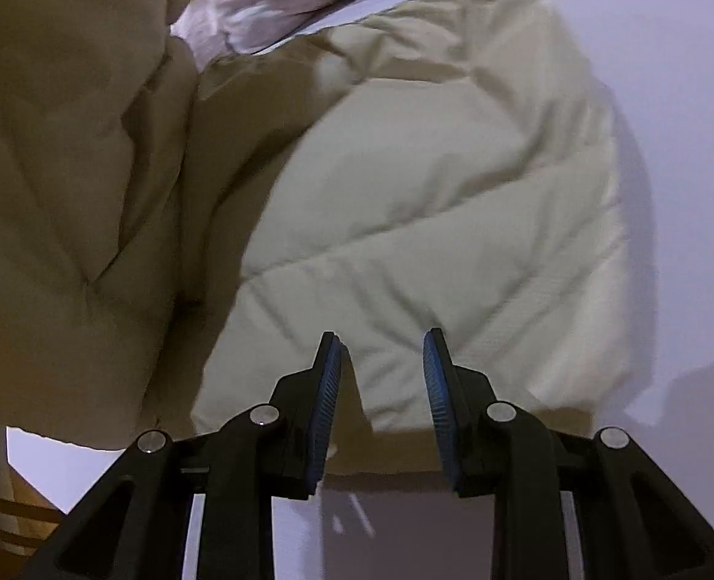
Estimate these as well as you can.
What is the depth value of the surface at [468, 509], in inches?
Estimated at 5.4 in.
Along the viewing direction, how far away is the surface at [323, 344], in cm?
11.5 cm or so.
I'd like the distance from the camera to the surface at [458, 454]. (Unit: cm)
About 7.1 cm.
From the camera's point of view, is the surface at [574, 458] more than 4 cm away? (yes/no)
Yes.
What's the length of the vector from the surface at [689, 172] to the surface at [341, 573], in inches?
About 10.4 in.
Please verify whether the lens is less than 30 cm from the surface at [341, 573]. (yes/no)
Yes.
